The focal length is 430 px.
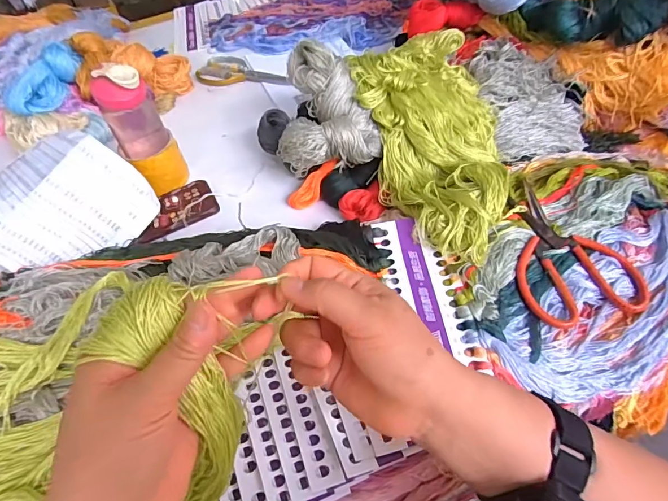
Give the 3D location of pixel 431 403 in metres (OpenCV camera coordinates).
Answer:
(0.056, 0.086, 0.252)

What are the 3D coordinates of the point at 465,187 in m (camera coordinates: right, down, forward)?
(0.157, -0.076, 0.513)

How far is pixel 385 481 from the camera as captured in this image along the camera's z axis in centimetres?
39.5

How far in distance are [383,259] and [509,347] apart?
0.159 meters

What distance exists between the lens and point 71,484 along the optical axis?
0.662 feet

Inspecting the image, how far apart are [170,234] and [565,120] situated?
1.949 ft

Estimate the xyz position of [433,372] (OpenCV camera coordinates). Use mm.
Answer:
(56, 68, 250)

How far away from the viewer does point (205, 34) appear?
3.259ft

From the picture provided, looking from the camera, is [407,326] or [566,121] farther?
[566,121]

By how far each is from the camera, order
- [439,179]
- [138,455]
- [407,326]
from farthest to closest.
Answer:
[439,179] > [407,326] > [138,455]

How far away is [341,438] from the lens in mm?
381

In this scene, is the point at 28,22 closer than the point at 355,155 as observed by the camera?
No

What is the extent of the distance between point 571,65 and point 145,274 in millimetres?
676

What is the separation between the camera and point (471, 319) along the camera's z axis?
44.0 centimetres

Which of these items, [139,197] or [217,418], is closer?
[217,418]

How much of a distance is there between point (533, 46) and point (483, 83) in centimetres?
15.9

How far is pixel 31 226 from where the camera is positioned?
0.578 metres

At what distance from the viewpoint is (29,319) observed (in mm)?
457

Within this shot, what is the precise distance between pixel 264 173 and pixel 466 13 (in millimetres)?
473

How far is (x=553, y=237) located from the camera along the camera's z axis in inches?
19.26

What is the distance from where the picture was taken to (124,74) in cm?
53.6

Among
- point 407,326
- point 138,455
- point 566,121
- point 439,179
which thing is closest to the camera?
point 138,455

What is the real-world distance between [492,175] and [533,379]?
225 millimetres
